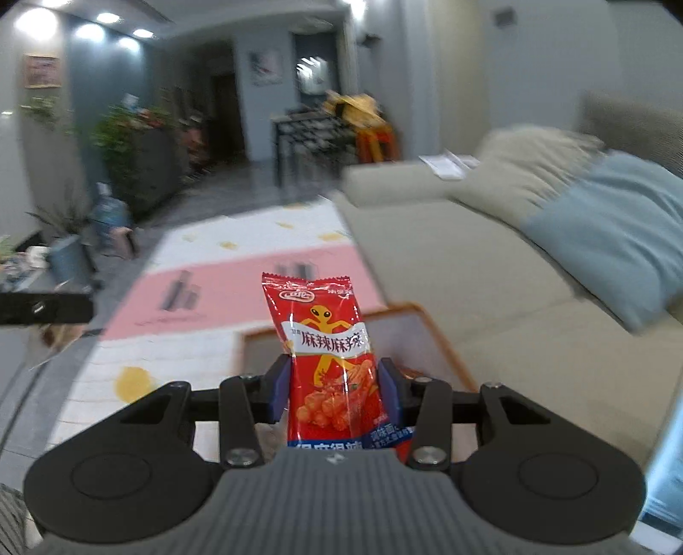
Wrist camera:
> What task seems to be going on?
The gripper seems to be picking up or moving a snack packet in a living room.
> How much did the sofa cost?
Can't tell from the photo.
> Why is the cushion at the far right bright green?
The cushion at the far right is blue, not bright green.
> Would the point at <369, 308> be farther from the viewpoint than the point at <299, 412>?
Yes.
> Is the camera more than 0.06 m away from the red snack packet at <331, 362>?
Yes.
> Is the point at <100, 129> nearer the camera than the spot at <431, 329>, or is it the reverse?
The spot at <431, 329>.
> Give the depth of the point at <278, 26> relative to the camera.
Roughly 3.52 m.
